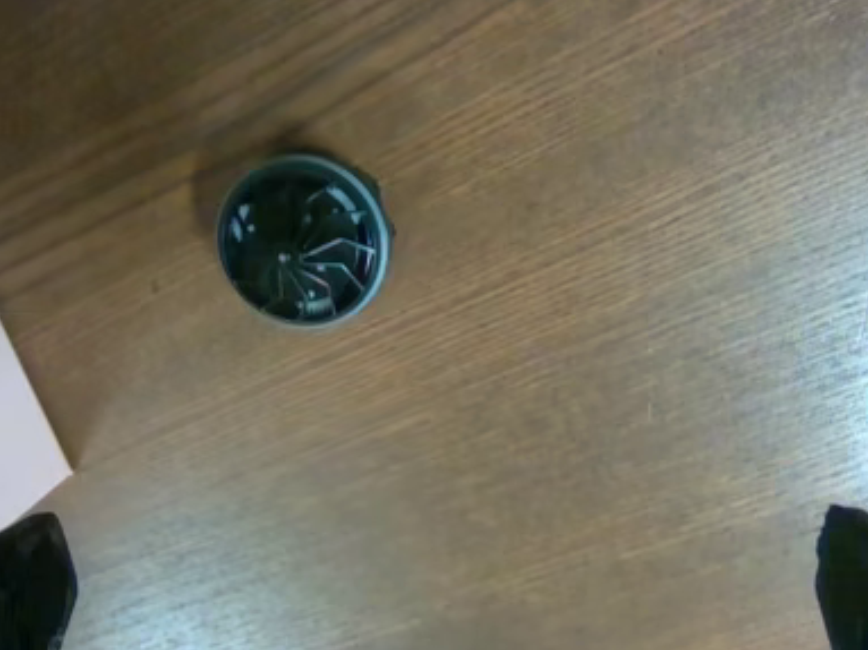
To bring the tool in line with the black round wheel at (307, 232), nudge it left.
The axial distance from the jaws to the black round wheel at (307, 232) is five inches.
